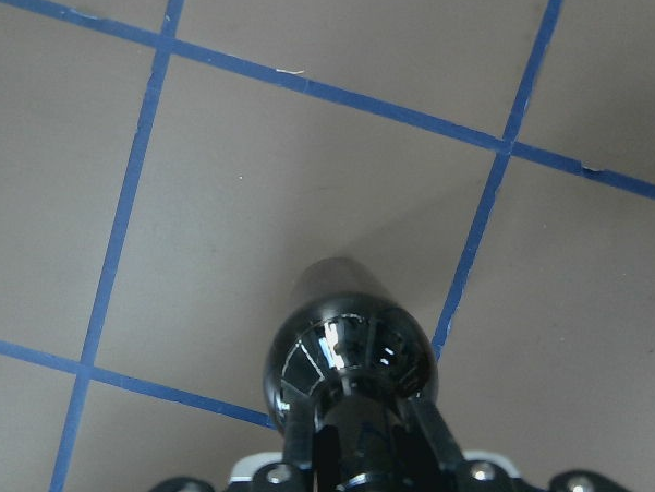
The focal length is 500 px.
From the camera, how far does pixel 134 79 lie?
0.340 meters

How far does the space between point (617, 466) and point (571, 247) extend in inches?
6.89

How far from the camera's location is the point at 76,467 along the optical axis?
0.380 metres

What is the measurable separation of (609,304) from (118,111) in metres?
0.372

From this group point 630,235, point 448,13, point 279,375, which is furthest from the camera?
point 630,235

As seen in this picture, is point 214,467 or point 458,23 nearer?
point 458,23

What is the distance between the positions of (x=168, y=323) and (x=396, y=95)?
0.745ft

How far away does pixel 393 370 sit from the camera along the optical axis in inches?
7.68

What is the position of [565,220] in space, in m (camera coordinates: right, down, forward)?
(0.167, -0.018, 0.355)

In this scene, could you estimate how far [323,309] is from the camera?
207mm

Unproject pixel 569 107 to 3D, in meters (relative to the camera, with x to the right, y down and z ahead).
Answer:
(0.165, -0.095, 0.345)

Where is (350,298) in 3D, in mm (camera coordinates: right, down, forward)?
(10, 22, 210)

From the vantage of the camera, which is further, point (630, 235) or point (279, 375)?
point (630, 235)

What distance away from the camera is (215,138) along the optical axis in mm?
346

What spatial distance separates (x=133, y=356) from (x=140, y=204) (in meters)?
0.111

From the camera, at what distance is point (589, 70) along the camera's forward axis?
34.1cm

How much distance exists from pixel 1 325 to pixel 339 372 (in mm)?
297

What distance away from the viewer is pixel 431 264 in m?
0.359

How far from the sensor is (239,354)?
36.8 cm

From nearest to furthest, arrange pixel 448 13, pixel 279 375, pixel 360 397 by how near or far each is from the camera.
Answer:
pixel 360 397 < pixel 279 375 < pixel 448 13

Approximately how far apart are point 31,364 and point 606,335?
0.422 m

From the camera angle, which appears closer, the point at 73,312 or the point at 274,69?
the point at 274,69

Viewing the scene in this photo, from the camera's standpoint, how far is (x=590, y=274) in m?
0.361
